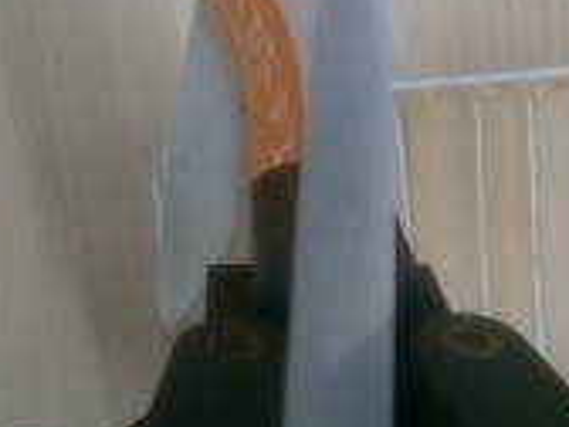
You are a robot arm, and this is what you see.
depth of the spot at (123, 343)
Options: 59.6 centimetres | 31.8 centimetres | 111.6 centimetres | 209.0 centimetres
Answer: 31.8 centimetres
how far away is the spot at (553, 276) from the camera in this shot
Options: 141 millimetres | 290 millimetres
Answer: 290 millimetres
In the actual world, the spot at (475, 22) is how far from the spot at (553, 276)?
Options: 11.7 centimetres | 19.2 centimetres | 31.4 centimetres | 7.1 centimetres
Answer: 11.7 centimetres
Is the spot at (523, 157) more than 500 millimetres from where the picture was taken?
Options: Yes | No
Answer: No
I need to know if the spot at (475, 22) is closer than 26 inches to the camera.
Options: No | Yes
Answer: Yes
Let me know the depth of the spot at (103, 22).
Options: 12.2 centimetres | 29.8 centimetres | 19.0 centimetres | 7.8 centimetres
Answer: 29.8 centimetres
